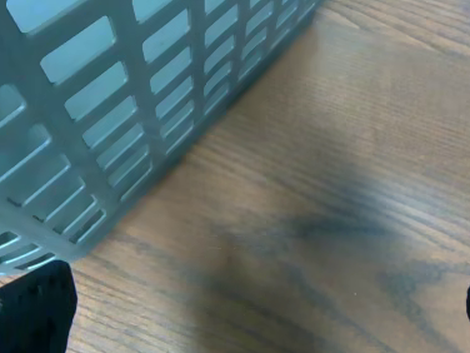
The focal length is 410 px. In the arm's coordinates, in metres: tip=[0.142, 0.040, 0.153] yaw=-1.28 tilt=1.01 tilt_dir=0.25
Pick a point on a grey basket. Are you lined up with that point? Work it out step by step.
Grey basket: pixel (73, 34)
Going straight down, the gripper lands at: (248, 346)
Offset right in the image ≈ -0.061 m
Offset up in the image ≈ 0.072 m
Image right, in the arm's axes = (cos(yaw), sin(yaw)) = (cos(-1.28), sin(-1.28)) = (0.287, -0.958)
Image up, in the arm's axes = (-sin(yaw), cos(yaw)) = (0.958, 0.287)
Move = offset right × image right + offset up × image up = -0.061 × (0.287, -0.958) + 0.072 × (0.958, 0.287) = (0.051, 0.079) m
New position = tip + move = (0.142, 0.040) + (0.051, 0.079) = (0.193, 0.119) m
Length of the move = √(0.051² + 0.079²) = 0.094 m
Lined up (within 0.02 m)? 0.094 ≥ 0.02, so no
